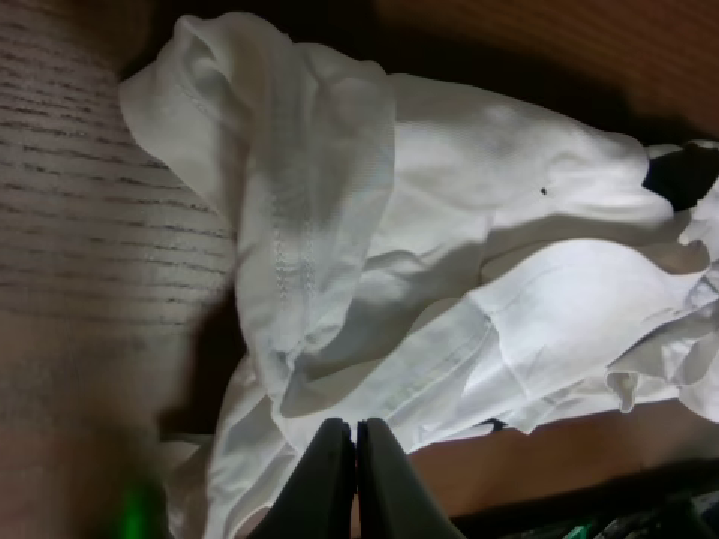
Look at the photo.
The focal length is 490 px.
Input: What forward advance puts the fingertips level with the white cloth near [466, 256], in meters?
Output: 0.074 meters
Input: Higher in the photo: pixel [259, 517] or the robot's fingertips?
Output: the robot's fingertips
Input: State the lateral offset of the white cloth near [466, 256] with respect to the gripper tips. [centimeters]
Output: 3.7 centimeters right
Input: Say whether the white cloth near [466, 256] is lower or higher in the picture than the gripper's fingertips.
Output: higher
